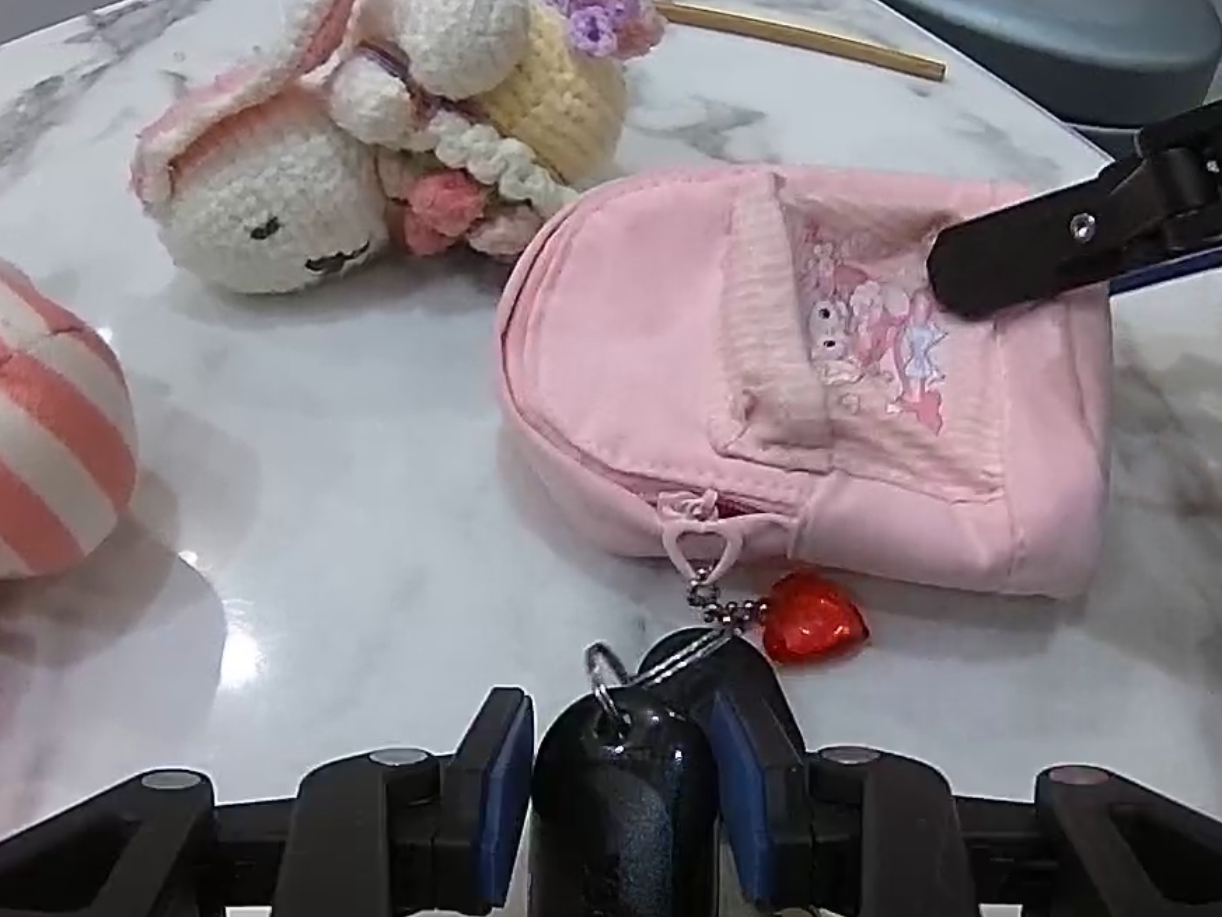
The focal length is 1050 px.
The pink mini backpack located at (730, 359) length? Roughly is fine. Approximately 11cm.
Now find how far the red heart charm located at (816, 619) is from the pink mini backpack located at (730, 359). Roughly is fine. Approximately 5cm.
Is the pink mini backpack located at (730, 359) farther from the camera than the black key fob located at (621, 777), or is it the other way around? The pink mini backpack.
